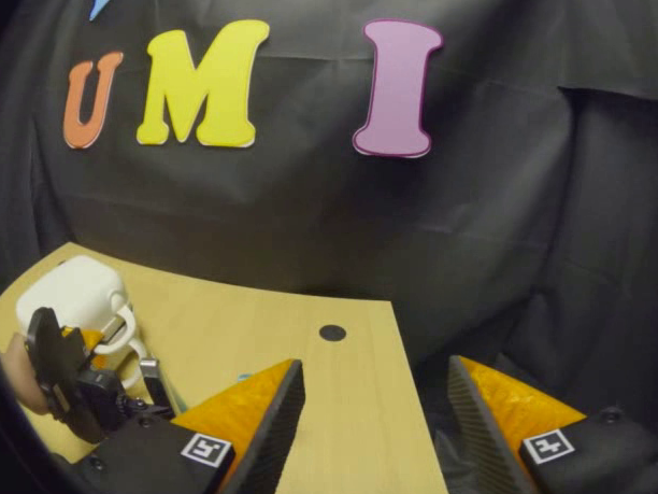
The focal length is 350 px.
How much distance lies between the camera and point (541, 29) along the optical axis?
1.950ft

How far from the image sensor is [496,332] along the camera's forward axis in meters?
0.882

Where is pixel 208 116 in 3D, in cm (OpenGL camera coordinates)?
(-27.6, 32.3, -70.7)

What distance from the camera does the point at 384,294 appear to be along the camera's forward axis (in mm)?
841

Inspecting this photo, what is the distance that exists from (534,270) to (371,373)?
20.94 inches

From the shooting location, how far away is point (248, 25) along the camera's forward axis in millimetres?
629

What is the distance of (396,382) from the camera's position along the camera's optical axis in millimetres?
592

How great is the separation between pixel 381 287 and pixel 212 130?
0.569 metres

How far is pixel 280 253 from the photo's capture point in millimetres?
816

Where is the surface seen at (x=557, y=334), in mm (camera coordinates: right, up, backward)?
(573, -258, -738)

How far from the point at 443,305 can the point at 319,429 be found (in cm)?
50.7

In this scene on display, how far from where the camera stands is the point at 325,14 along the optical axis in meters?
0.614

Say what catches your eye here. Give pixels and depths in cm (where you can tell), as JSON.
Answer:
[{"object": "suitcase", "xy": [74, 293]}, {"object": "black cloth wall", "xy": [333, 196], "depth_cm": 75.6}]

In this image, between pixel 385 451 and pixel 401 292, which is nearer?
pixel 385 451

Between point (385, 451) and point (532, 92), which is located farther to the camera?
point (532, 92)

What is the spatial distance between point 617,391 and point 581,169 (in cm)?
61.9

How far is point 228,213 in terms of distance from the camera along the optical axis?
0.788 metres

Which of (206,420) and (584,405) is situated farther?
(584,405)
